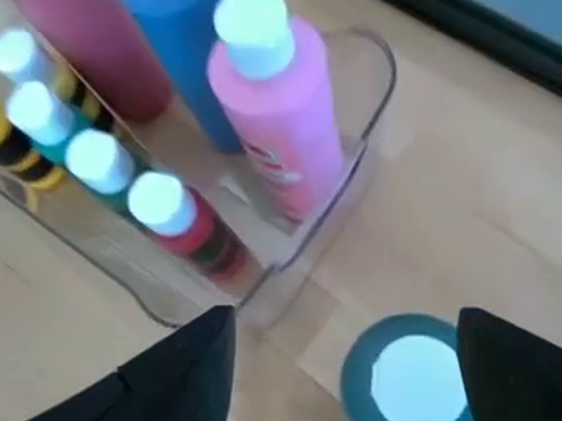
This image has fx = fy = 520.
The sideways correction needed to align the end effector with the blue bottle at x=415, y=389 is 0.021 m to the right.
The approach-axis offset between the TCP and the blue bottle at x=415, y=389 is 0.028 m.
